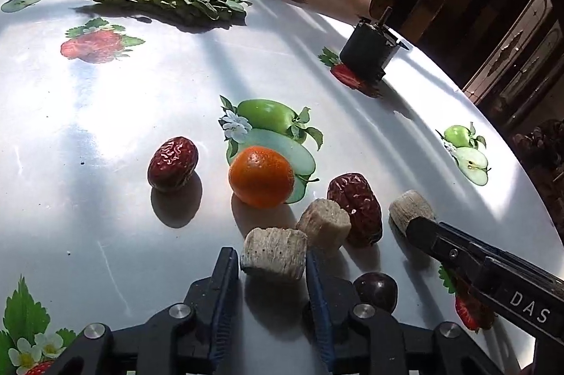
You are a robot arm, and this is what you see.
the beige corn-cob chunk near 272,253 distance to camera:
11.0 centimetres
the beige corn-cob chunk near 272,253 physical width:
2.5 centimetres
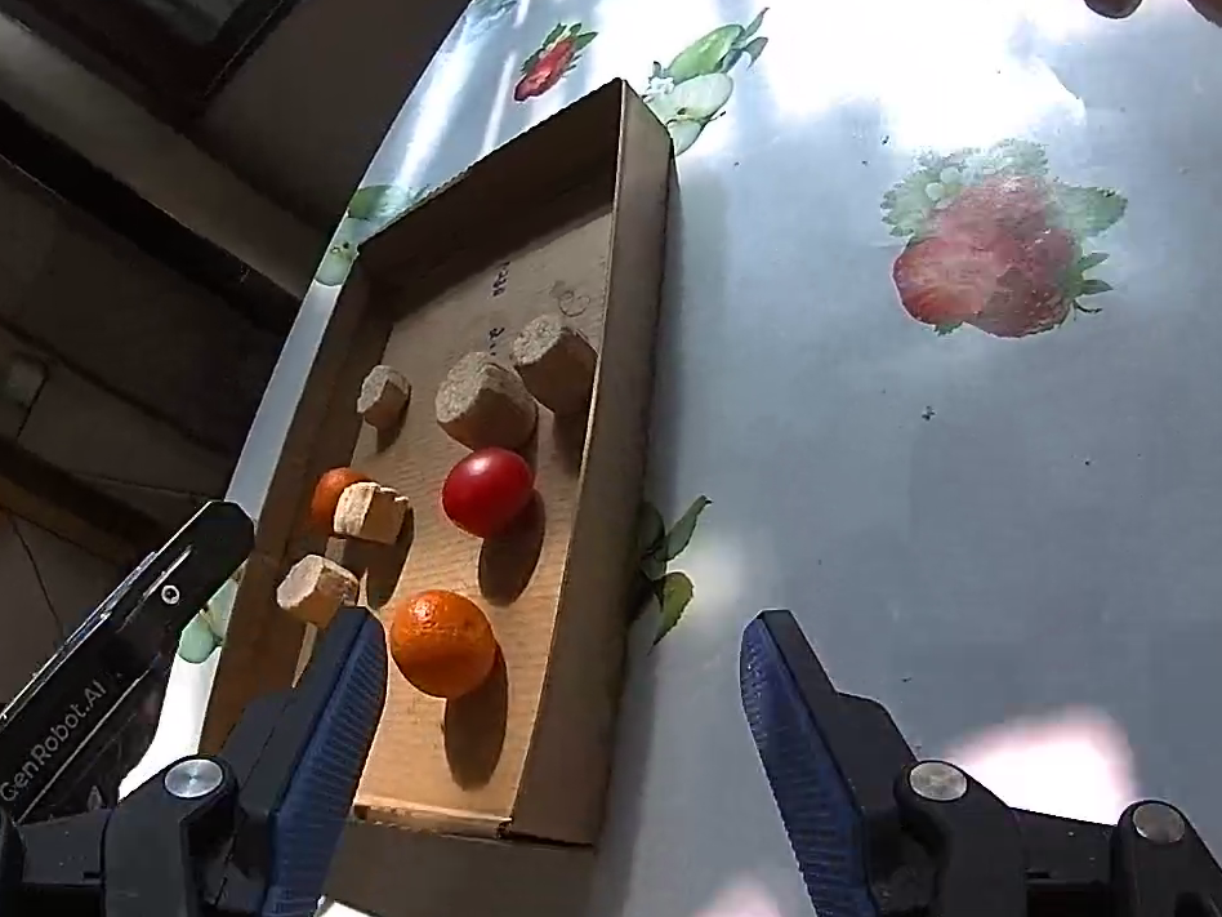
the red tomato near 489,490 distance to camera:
26.2 centimetres
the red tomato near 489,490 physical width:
3.2 centimetres
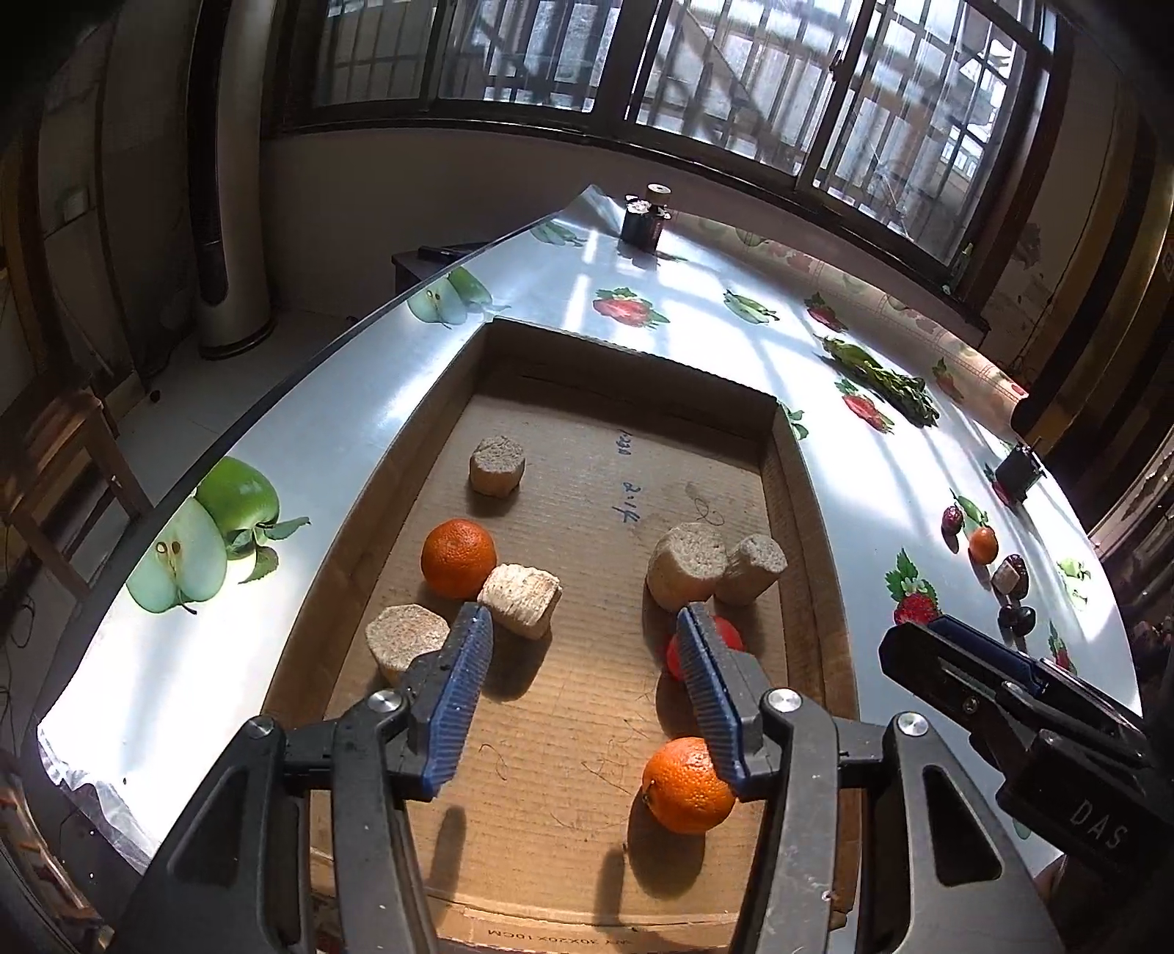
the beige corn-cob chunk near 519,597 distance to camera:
15.6 centimetres
